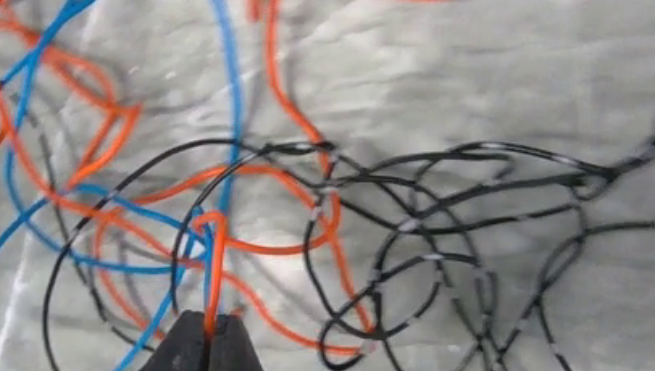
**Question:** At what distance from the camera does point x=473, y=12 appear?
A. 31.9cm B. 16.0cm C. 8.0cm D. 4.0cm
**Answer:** B. 16.0cm

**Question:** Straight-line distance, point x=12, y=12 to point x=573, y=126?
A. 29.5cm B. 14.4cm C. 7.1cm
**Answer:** B. 14.4cm

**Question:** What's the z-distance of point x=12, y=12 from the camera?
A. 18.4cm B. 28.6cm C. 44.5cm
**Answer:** A. 18.4cm

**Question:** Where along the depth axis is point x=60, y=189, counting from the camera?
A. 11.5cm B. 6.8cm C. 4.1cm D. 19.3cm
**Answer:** D. 19.3cm

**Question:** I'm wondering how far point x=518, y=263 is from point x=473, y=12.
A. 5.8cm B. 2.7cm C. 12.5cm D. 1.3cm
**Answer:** A. 5.8cm

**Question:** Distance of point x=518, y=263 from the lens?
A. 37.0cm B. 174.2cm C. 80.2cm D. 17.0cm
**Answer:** D. 17.0cm

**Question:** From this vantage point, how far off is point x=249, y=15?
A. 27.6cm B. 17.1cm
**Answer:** B. 17.1cm

